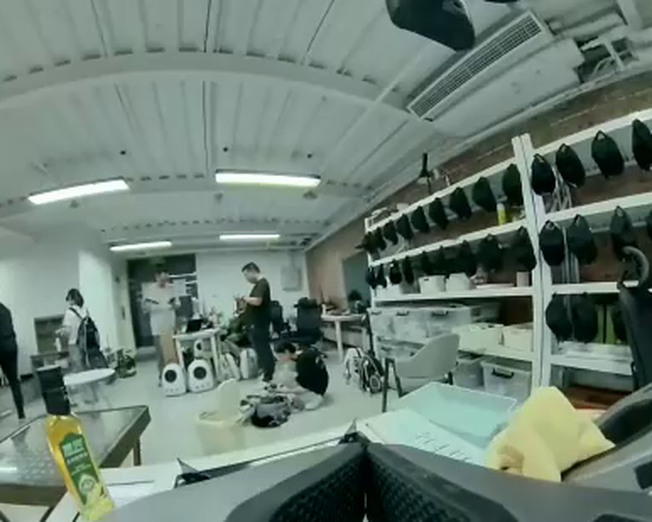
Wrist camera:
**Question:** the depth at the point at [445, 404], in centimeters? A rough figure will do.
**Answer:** 45 cm or so.

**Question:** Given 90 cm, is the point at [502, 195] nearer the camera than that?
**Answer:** no

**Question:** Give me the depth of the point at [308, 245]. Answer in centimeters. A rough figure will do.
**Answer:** 577 cm from the camera.

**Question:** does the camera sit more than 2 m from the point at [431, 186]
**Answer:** yes

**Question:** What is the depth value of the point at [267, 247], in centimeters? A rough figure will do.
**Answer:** Roughly 560 cm from the viewpoint.

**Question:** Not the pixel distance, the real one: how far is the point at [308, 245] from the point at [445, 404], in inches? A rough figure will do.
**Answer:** They're about 213 in apart.

